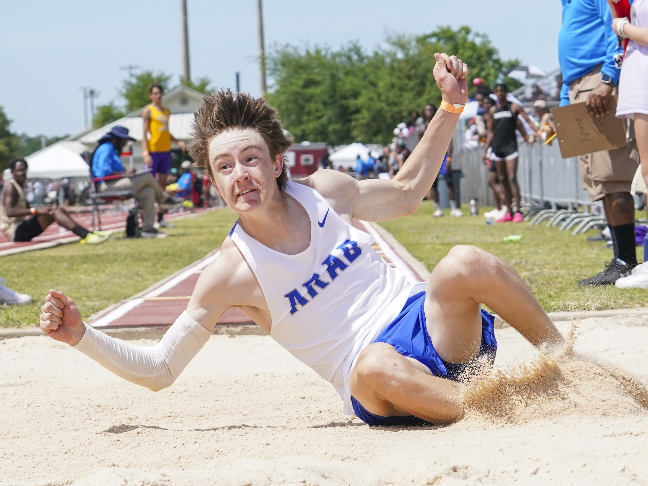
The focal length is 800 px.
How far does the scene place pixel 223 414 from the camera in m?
3.48

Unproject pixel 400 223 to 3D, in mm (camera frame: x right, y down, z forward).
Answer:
(1426, -369, 14751)

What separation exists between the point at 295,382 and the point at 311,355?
1019 millimetres

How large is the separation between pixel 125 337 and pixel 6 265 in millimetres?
5101

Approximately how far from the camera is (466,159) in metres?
22.7

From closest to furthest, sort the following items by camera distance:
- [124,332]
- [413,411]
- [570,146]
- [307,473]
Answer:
[307,473] → [413,411] → [124,332] → [570,146]

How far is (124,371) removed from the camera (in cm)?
302

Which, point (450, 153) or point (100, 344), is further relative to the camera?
point (450, 153)

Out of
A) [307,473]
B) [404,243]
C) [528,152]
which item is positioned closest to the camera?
[307,473]

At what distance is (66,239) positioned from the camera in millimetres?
13640

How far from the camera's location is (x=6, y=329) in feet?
16.4

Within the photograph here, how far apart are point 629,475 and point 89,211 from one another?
1293 inches

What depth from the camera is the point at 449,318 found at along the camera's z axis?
9.31 ft

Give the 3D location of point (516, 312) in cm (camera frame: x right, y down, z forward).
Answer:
(70, 25, 287)

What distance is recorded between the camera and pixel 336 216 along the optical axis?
10.0 feet

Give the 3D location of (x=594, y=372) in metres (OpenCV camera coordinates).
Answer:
(0.97, 0.47, 2.86)

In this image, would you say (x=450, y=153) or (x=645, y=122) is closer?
(x=645, y=122)

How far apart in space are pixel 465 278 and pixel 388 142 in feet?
170

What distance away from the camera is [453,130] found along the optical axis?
3.35 meters

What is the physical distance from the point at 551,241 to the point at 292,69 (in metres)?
55.3

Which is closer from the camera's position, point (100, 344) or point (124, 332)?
point (100, 344)

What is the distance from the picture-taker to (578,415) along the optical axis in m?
2.69

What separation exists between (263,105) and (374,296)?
2.83 feet
